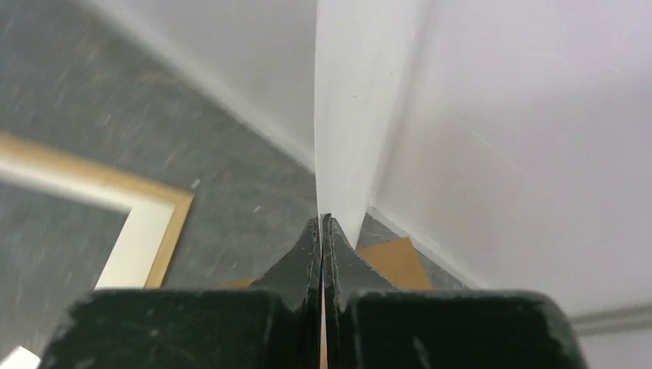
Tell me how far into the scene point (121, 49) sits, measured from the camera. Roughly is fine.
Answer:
59 cm
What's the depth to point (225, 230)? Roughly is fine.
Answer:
52 cm
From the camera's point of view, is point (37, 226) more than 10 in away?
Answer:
yes
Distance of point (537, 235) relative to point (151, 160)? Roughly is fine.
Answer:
59 cm
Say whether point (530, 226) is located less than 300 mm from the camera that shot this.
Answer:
no
